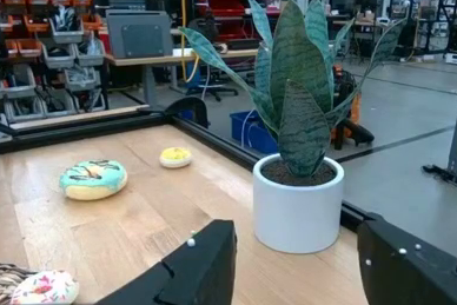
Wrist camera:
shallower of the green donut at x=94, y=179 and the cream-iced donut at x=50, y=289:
the cream-iced donut
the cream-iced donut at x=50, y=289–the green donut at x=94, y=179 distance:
20.2 cm
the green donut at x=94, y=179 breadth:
7.9 cm
